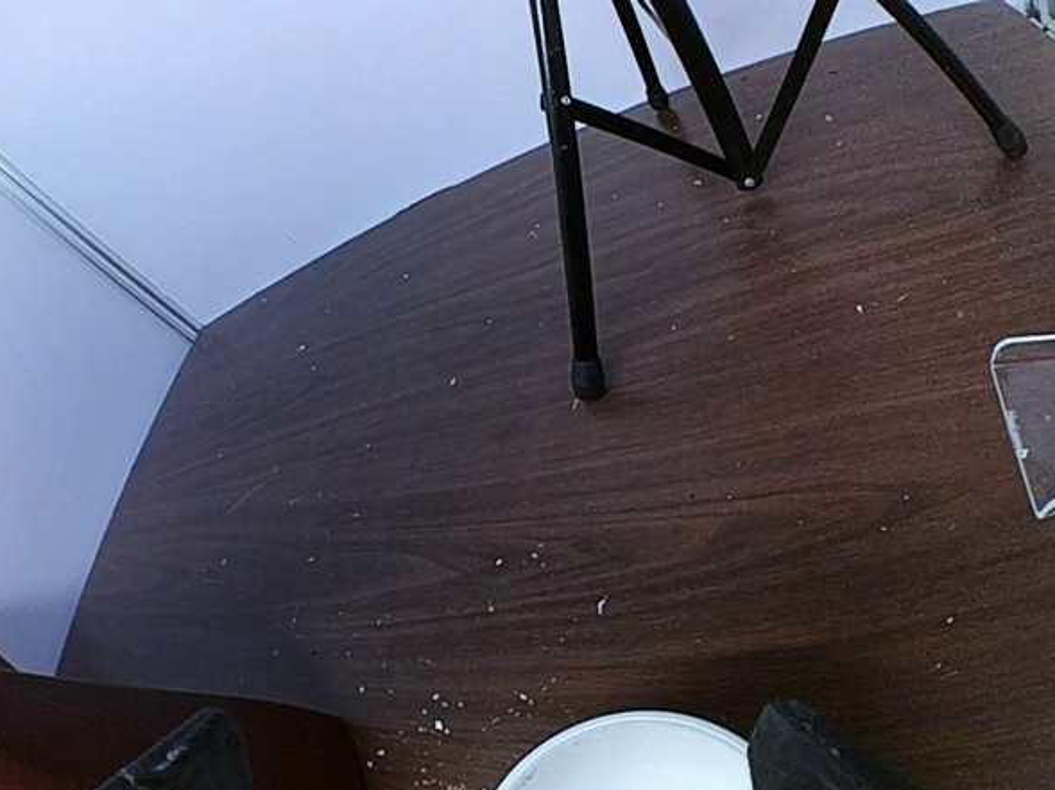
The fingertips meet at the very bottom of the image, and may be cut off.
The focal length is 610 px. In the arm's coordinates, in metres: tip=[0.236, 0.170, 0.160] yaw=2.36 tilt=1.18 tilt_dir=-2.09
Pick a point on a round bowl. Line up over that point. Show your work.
Round bowl: at (638, 783)
Spot straight below the gripper: (699, 784)
Gap right in the image: about -0.023 m
Gap up in the image: about 0.005 m
Image right, in the arm's axes = (cos(yaw), sin(yaw)) = (cos(2.36), sin(2.36)) = (-0.710, 0.704)
Image up, in the arm's axes = (-sin(yaw), cos(yaw)) = (-0.704, -0.710)
Move = gap right * image right + gap up * image up = -0.023 * (-0.710, 0.704) + 0.005 * (-0.704, -0.710) = (0.013, -0.020) m
New position = tip + move = (0.236, 0.170) + (0.013, -0.020) = (0.249, 0.150) m
Distance to move = sqrt(0.013^2 + (-0.020)^2) = 0.024 m
Lined up already (within 0.02 m)? 0.024 >= 0.02, so no
